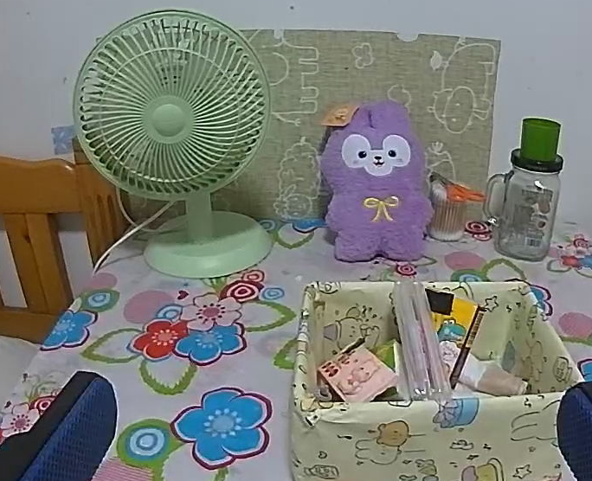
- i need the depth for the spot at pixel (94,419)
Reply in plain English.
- The z-distance from the camera to the spot at pixel (94,419) is 0.102 meters.
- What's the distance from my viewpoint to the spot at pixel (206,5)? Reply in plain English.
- The camera is separated from the spot at pixel (206,5) by 0.689 meters.
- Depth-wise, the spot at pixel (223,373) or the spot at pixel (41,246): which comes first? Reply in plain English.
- Checking the spot at pixel (223,373) against the spot at pixel (41,246), the one with less depth is the spot at pixel (223,373).
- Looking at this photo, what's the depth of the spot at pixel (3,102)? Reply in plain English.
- The depth of the spot at pixel (3,102) is 0.749 meters.
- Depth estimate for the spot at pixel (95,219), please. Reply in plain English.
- By my estimate, the spot at pixel (95,219) is 0.785 meters from the camera.
